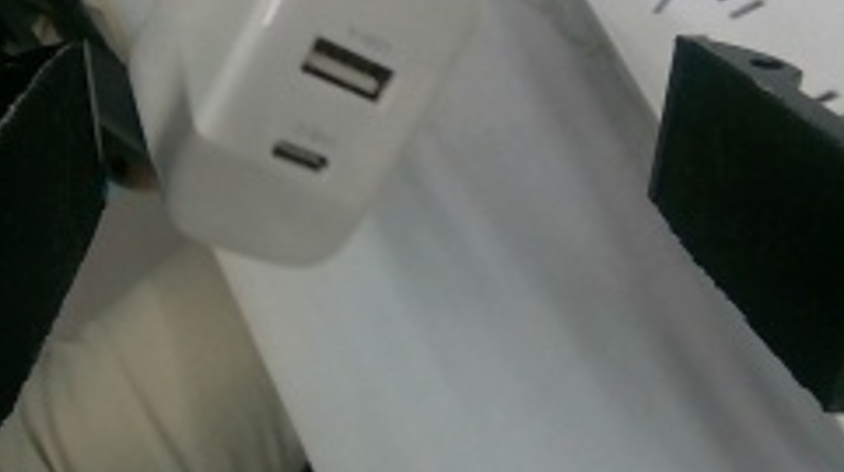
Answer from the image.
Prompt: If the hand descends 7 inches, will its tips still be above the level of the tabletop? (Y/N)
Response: N

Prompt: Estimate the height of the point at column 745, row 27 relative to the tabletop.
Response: 1.2 inches

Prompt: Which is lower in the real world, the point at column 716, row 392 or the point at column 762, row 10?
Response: The point at column 716, row 392

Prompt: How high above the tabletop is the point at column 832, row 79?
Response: 1.2 inches

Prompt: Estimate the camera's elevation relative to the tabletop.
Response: 8.1 inches

